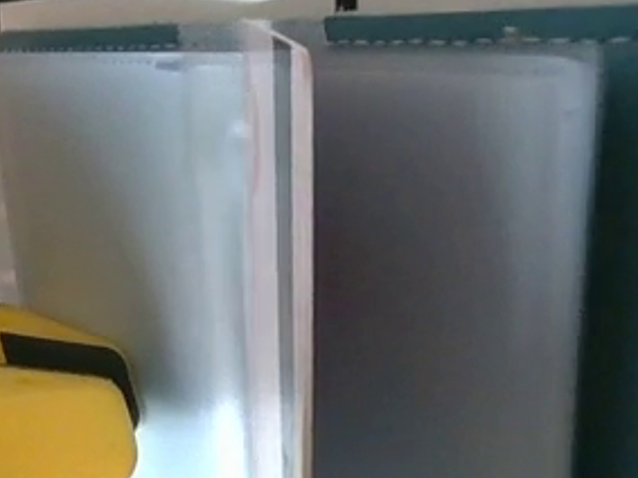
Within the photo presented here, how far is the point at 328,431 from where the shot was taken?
115 mm

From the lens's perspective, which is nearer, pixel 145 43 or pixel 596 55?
pixel 596 55

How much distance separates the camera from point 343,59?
0.106 metres

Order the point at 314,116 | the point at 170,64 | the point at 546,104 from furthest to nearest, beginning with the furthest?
the point at 170,64
the point at 314,116
the point at 546,104

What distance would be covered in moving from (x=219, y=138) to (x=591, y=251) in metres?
0.058

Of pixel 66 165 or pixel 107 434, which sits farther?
pixel 66 165

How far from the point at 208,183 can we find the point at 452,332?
0.158 ft

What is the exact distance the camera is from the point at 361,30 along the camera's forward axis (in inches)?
4.41

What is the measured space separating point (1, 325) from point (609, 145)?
0.359 ft

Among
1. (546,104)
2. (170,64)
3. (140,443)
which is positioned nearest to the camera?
(546,104)

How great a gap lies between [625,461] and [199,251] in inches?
2.76

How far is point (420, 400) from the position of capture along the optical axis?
0.103m

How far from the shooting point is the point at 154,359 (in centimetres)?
15.0

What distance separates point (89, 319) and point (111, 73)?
47 millimetres

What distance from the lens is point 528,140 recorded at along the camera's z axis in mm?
88

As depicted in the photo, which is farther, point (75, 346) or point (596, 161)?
point (75, 346)

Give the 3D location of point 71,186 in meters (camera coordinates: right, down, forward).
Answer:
(-0.045, -0.010, 0.161)

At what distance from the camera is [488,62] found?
91mm

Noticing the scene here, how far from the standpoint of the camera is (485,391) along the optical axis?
0.096m

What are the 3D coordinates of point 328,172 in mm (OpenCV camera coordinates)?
(1, -8, 108)

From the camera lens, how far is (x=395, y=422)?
10.6cm

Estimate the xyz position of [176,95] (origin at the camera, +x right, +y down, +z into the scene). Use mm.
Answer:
(-21, -21, 132)
